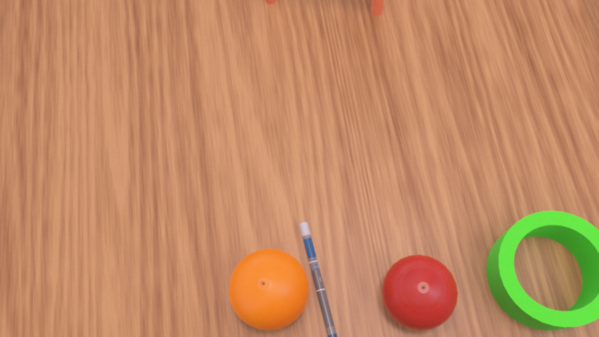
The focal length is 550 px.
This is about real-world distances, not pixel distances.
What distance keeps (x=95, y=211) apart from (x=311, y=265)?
24.1cm

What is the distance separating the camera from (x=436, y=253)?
0.549 metres

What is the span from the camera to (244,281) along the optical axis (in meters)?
0.491

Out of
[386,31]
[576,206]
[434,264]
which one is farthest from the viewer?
[386,31]

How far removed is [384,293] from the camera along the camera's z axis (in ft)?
1.647

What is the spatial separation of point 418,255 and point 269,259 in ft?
0.443

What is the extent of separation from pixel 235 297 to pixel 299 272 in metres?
0.061

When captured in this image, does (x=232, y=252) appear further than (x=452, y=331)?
Yes

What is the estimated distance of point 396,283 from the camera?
0.489 m

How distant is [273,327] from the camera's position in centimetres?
49.6

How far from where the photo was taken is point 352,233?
56.3 cm

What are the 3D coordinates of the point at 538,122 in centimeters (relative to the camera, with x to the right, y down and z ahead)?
(25.2, -4.8, 58.5)

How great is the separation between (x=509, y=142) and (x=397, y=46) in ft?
0.534

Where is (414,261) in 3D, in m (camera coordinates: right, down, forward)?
(0.103, 0.083, 0.496)

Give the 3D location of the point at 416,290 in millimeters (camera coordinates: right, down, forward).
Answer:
(101, 105, 478)

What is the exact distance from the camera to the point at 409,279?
48.3cm

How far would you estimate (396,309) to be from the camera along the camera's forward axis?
1.598ft

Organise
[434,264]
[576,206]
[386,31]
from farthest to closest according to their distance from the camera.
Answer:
[386,31] → [576,206] → [434,264]

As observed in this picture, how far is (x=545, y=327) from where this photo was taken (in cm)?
49.6

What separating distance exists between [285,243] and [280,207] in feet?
0.127

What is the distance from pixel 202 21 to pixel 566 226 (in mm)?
455

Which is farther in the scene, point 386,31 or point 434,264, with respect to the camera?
point 386,31

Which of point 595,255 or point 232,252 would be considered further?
point 232,252
